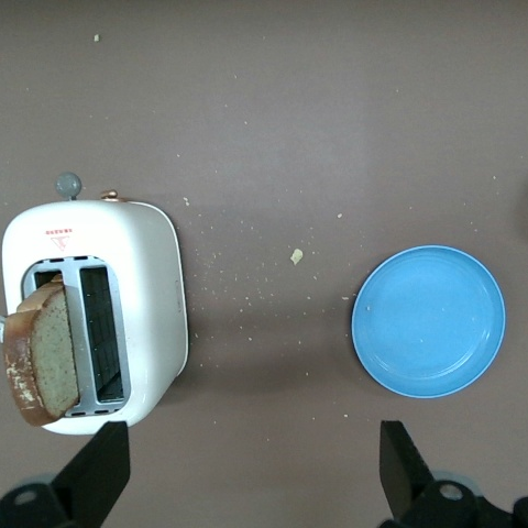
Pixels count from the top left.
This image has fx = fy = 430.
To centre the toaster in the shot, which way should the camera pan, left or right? left
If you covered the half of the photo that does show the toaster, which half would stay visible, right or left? right
